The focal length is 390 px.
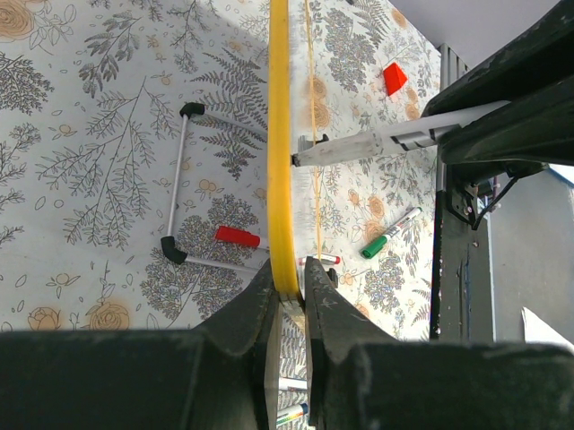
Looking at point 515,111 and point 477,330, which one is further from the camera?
point 477,330

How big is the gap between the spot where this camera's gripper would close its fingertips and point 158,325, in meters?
0.187

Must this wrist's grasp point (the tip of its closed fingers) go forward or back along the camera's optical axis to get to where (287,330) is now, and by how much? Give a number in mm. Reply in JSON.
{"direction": "back", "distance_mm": 37}

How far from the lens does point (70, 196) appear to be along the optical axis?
0.947ft

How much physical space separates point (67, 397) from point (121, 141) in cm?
32.7

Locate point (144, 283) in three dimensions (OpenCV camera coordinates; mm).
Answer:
(-109, 53, 299)

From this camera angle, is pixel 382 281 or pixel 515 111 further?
pixel 382 281

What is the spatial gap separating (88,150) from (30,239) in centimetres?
8.2

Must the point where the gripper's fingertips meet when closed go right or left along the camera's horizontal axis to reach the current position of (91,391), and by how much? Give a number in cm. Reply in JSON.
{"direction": "left", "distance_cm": 1.8}

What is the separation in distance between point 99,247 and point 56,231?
30mm

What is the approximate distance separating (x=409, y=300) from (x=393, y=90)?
1.067 ft

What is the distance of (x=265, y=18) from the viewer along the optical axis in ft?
1.594

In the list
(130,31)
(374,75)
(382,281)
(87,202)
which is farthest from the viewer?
(374,75)

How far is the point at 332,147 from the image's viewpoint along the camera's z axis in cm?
12.8

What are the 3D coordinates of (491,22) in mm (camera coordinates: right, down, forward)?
(400, -375, 738)

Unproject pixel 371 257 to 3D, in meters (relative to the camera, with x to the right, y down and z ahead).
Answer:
(0.099, 0.050, 0.446)

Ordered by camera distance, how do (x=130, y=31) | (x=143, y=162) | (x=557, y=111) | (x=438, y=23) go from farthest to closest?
1. (x=438, y=23)
2. (x=130, y=31)
3. (x=143, y=162)
4. (x=557, y=111)

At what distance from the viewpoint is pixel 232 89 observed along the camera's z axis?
41.5cm

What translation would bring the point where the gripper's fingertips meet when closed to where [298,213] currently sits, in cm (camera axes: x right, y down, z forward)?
(1.0, -2.2, 26.2)

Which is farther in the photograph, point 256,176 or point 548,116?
point 256,176

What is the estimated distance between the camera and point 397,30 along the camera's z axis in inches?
27.04

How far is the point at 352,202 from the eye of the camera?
1.528 feet

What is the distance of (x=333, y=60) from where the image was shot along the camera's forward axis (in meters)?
0.540

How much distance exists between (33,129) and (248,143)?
0.614ft

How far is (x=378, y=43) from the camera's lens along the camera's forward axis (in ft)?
2.069

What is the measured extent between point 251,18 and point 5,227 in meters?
0.356

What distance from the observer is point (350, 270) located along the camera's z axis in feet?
1.401
